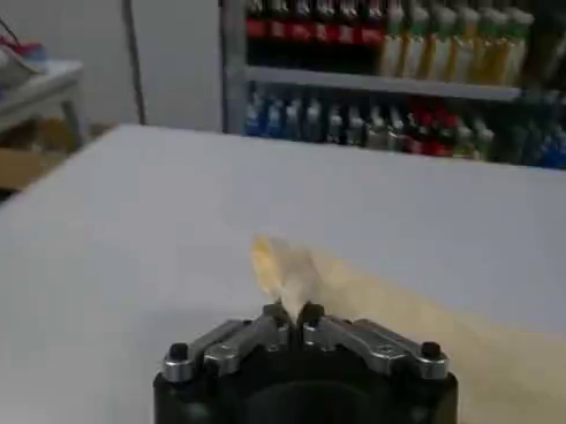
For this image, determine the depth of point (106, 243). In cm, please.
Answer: 36.2
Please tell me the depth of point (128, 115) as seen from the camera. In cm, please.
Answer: 206.9
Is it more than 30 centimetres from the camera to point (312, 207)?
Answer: yes
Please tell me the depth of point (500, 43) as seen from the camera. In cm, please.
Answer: 116.9
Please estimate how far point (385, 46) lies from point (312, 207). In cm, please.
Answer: 96.0
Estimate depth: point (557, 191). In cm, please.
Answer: 50.9
